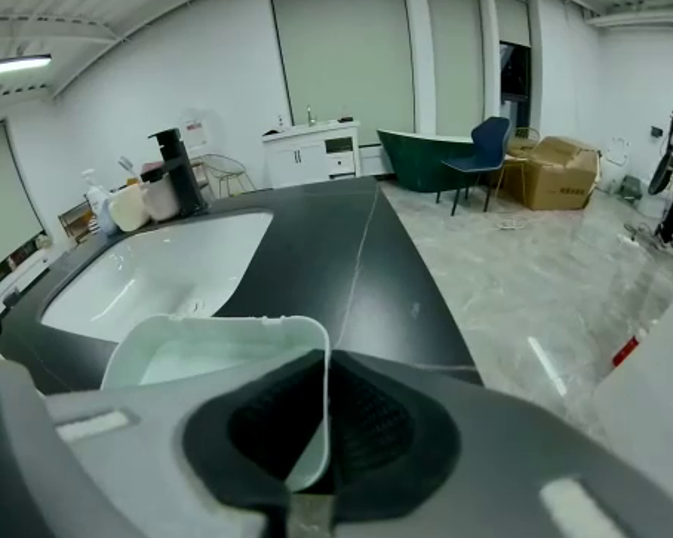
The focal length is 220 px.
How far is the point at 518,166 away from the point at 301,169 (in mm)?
2234

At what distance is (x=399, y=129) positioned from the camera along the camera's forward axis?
8.307ft

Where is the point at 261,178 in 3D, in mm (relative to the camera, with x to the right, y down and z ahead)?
(-1004, -1196, 2731)

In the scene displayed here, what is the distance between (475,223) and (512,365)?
1251mm

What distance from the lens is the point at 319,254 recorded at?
241mm

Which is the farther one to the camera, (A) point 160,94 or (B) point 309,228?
(A) point 160,94

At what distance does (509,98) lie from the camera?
2262mm

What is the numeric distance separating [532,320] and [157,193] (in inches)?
60.73

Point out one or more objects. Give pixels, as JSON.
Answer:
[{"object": "container", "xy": [217, 359]}]

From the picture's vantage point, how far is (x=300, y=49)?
1.874 m

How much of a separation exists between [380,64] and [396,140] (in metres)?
1.172

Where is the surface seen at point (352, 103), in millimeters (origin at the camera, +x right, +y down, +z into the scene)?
(205, -2035, 2306)

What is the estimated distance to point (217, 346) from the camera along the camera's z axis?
0.432 ft

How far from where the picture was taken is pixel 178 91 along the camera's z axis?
6.372 ft

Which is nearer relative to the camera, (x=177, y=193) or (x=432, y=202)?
(x=177, y=193)

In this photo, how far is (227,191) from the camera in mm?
2602

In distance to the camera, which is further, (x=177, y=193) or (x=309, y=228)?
(x=177, y=193)

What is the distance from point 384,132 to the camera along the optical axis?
2.000 meters
